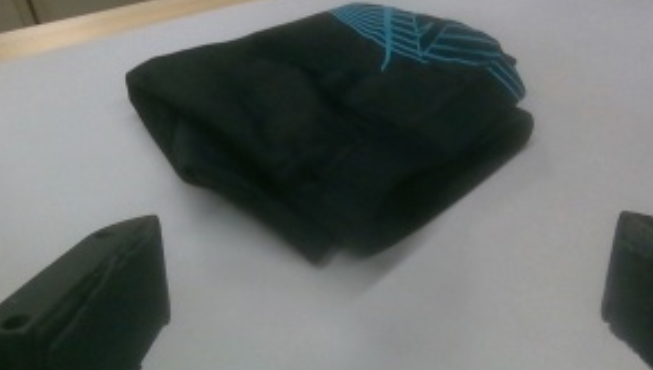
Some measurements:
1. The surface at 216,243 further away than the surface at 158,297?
Yes
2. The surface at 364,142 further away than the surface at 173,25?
No
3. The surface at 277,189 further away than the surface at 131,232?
Yes
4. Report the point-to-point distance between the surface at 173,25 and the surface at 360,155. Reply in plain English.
24.1 centimetres or so.
